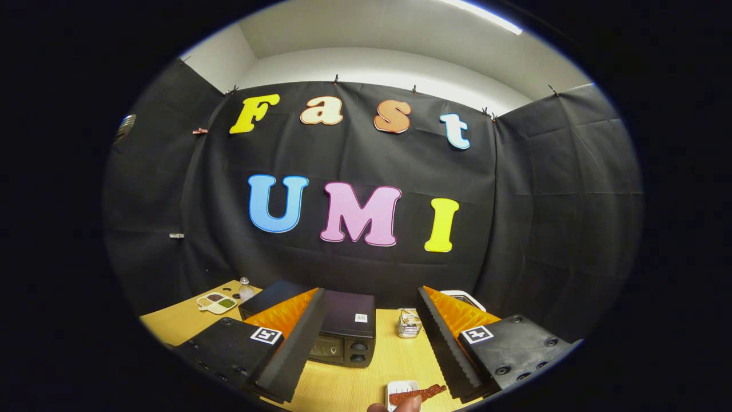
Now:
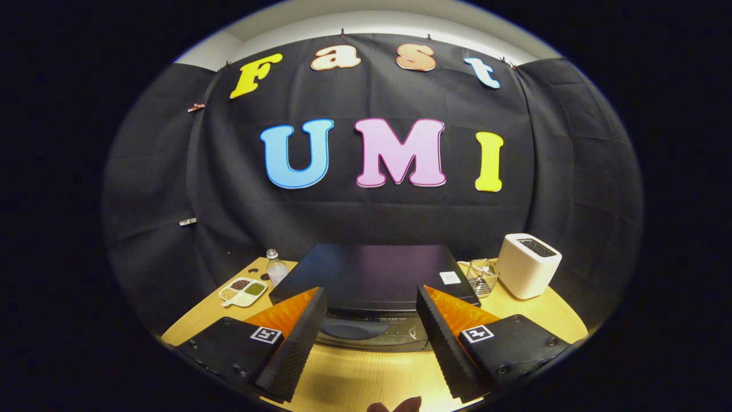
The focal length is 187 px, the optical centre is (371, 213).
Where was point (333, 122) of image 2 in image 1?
[308, 180]
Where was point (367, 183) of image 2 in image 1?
[328, 238]
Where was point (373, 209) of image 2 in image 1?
[330, 259]
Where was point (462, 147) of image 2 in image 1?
[417, 211]
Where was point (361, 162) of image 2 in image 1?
[326, 219]
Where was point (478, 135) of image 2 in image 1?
[433, 201]
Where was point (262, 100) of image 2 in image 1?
[255, 145]
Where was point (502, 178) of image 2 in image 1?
[452, 241]
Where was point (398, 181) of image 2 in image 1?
[354, 239]
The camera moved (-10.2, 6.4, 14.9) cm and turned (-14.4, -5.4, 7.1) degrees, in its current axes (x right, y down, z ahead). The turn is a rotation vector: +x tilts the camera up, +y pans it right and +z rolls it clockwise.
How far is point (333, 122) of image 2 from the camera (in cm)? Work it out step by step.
In image 1: (308, 180)
Lens distortion: too large to triangulate
Estimated depth ~ 66.5 cm
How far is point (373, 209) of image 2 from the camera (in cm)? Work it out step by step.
In image 1: (330, 259)
Lens distortion: too large to triangulate
Estimated depth ~ 75.2 cm
